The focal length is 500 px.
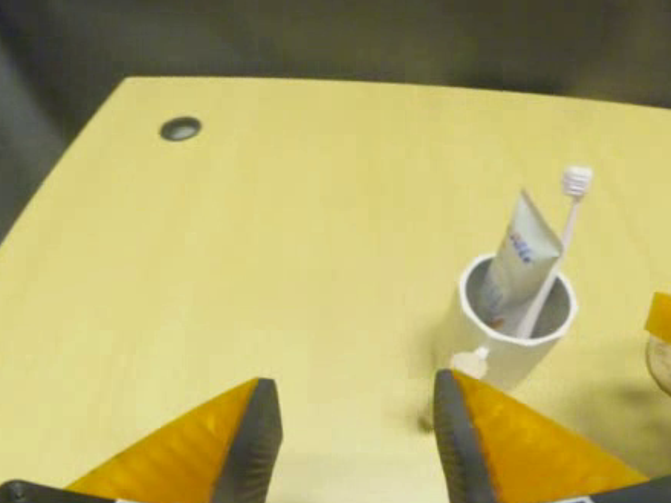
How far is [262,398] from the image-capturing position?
0.139 m

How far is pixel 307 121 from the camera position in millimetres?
583

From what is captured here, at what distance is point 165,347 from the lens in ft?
1.168

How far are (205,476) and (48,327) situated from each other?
1.141 feet

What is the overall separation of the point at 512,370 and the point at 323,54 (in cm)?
54.5

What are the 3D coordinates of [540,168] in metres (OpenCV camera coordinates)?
(0.243, -0.105, 0.530)

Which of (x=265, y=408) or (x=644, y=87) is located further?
(x=644, y=87)

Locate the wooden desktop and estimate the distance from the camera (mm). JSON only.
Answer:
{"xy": [236, 231], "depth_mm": 447}

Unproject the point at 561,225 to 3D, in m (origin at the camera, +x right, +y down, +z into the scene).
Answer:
(0.233, -0.024, 0.462)

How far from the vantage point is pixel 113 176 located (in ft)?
1.647

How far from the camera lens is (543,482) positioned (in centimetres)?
9.0

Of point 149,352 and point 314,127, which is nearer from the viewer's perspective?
point 149,352

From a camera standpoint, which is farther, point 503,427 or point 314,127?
point 314,127

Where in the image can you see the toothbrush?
(576, 182)

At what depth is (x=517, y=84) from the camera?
631 mm

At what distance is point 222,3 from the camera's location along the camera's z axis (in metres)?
0.579

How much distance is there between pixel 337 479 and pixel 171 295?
0.212 meters

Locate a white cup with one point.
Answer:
[517,327]

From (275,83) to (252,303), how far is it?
0.415m

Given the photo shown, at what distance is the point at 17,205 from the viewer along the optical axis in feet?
2.841
